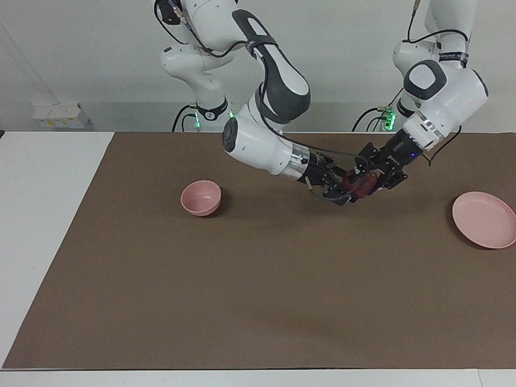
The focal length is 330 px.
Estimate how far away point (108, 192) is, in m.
1.07
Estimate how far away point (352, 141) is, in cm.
122.1
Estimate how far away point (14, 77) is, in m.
1.74
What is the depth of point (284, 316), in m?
0.84
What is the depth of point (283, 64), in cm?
65.4
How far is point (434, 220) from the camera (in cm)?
101.7
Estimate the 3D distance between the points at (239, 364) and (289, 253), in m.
0.31
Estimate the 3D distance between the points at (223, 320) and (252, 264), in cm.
16.1
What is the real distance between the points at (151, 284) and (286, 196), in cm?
46.0
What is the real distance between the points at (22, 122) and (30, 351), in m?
1.77
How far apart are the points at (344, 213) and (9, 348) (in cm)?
91.9
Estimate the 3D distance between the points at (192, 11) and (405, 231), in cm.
80.0
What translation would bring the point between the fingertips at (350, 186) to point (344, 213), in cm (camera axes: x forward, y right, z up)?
18.5, 0.8, -8.0
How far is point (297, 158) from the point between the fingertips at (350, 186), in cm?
20.8
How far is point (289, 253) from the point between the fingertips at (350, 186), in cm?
27.0
